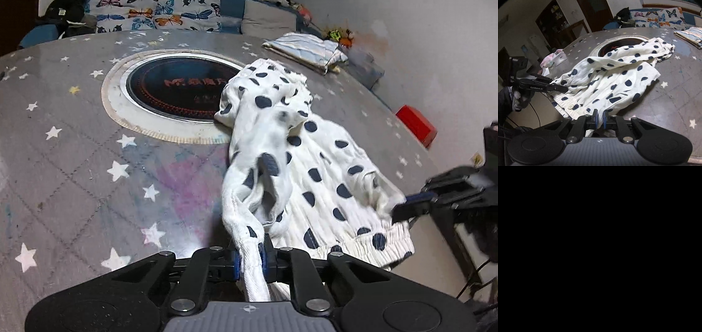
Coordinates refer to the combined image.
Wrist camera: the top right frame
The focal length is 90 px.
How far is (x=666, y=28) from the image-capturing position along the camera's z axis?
0.423 meters

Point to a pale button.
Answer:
(570, 106)

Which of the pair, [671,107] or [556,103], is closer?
[671,107]

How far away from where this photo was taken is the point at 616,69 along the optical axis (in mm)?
276

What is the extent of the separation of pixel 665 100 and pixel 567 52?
694 mm

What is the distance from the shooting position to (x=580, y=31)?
2741mm

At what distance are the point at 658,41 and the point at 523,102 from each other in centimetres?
53.0

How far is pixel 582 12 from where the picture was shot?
211.6 centimetres

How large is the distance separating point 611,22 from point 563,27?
191.3 centimetres

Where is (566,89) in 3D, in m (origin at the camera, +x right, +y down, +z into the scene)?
(-0.095, 0.003, 0.264)

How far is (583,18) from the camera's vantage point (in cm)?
228.5

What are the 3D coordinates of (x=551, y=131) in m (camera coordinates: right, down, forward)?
(-0.035, 0.032, 0.060)

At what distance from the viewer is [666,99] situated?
0.592 ft

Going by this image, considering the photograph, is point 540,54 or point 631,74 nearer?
point 631,74

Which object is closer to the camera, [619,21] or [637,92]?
[637,92]

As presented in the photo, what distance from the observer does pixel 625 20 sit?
1383mm

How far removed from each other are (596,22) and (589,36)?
7.221 feet

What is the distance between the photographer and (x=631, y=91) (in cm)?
19.6
